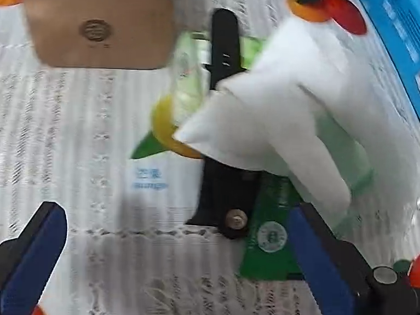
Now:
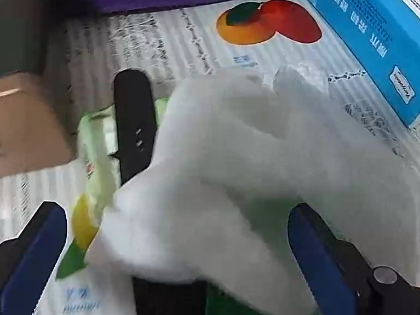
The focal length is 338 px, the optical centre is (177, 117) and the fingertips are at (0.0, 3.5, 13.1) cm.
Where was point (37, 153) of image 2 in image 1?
[136, 52]
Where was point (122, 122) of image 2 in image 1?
[216, 44]
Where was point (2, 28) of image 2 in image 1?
out of view
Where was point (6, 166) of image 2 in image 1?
[100, 58]
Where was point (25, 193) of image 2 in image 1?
[111, 85]
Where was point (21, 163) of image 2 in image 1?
[116, 58]
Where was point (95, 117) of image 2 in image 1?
[194, 35]
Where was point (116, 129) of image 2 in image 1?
[210, 48]
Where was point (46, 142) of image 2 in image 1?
[149, 44]
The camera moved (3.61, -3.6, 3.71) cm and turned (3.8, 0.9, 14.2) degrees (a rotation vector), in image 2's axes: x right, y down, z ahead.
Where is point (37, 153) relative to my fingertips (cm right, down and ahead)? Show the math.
In image 1: (136, 52)
Lens distortion: too large to triangulate
Estimated depth: about 15.9 cm
Right of the camera: about -7.0 cm
Down from the camera: about 1.8 cm
From the fingertips = (right, down, depth) - fingertips = (-7.0, 1.8, 15.9) - (0.0, 3.5, 13.1) = (-7.0, -1.7, 2.8) cm
Between the fingers? no
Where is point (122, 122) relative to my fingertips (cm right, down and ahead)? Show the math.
In image 1: (216, 44)
Lens distortion: small
Corrected for the turn = (216, 44) rotated by (-3.8, -0.9, -14.2) degrees = (194, 60)
Parallax in x = 194 - 122 = 72 px
Pixels from centre = 194 - 177 = 17 px
Depth = (focal length * move right - pixels from centre * move ahead) / parallax = (338 * 3.61 - 17 * 3.71) / 72 = (1220.18 - 63.07) / 72 = 1157.11 / 72 = 16.1 cm
Right of the camera = (x - centre x) * depth / focal length = (122 - 177) * 16.1 / 338 = -2.6 cm
Down from the camera = (y - centre y) * depth / focal length = (122 - 117) * 16.1 / 338 = 0.2 cm
From the fingertips = (right, down, depth) - fingertips = (-2.6, 0.2, 16.1) - (0.0, 3.5, 13.1) = (-2.6, -3.3, 3.0) cm
Between the fingers? no
